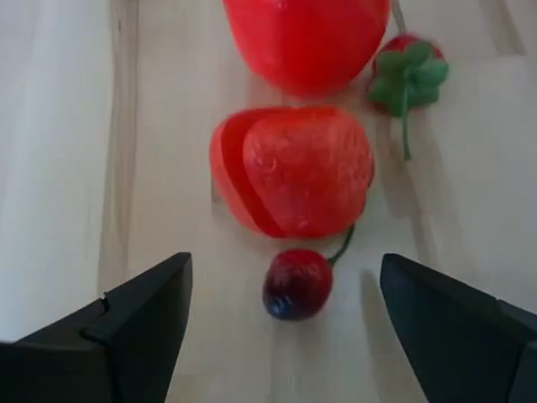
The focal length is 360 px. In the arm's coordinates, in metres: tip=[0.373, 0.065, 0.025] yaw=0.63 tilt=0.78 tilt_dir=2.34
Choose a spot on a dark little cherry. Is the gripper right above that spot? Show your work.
Dark little cherry: at (298, 283)
Where the gripper would land: (288, 268)
Gap right in the picture ≈ 0.002 m
Gap up in the picture ≈ -0.005 m
Picture right, in the arm's axes = (cos(yaw), sin(yaw)) = (cos(0.63), sin(0.63)) = (0.808, 0.589)
Picture up, in the arm's axes = (-sin(yaw), cos(yaw)) = (-0.589, 0.808)
Move = gap right × picture right + gap up × picture up = 0.002 × (0.808, 0.589) + (-0.005) × (-0.589, 0.808) = (0.005, -0.003) m
Goal = tip + move = (0.373, 0.065) + (0.005, -0.003) = (0.378, 0.062) m
Distance to move = √(0.005² + (-0.003)²) = 0.006 m
Lined up (within 0.02 m)? 0.006 < 0.02, so yes
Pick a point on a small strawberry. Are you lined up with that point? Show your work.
Small strawberry: at (407, 74)
Where the gripper would land: (288, 268)
Gap right in the picture ≈ 0.047 m
Gap up in the picture ≈ 0.070 m
Picture right, in the arm's axes = (cos(yaw), sin(yaw)) = (cos(0.63), sin(0.63)) = (0.808, 0.589)
Picture up, in the arm's axes = (-sin(yaw), cos(yaw)) = (-0.589, 0.808)
Move = gap right × picture right + gap up × picture up = 0.047 × (0.808, 0.589) + 0.070 × (-0.589, 0.808) = (-0.003, 0.084) m
Goal = tip + move = (0.373, 0.065) + (-0.003, 0.084) = (0.370, 0.149) m
Distance to move = √((-0.003)² + 0.084²) = 0.084 m
Lined up (within 0.02 m)? 0.084 ≥ 0.02, so no
